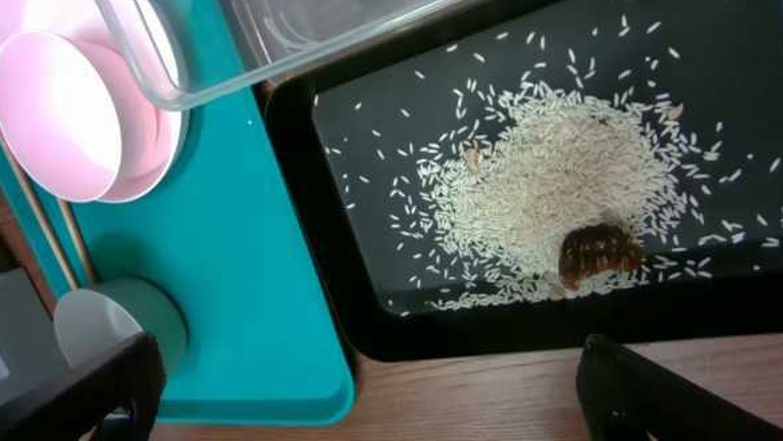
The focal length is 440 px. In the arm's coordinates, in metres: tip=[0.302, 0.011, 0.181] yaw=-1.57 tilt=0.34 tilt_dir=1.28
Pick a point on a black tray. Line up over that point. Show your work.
Black tray: pixel (700, 307)
Going straight down, the gripper lands at: (468, 162)
Offset right in the image ≈ 0.127 m
Offset up in the image ≈ -0.064 m
Image right, in the arm's axes = (cos(yaw), sin(yaw)) = (cos(-1.57), sin(-1.57)) = (0.001, -1.000)
Image up, in the arm's axes = (-sin(yaw), cos(yaw)) = (1.000, 0.001)
Move = offset right × image right + offset up × image up = 0.127 × (0.001, -1.000) + (-0.064) × (1.000, 0.001) = (-0.064, -0.127) m
Goal = tip + move = (0.302, 0.011) + (-0.064, -0.127) = (0.238, -0.116) m
Distance to move = √((-0.064)² + (-0.127)²) = 0.142 m
Lined up already (within 0.02 m)? 0.142 ≥ 0.02, so no
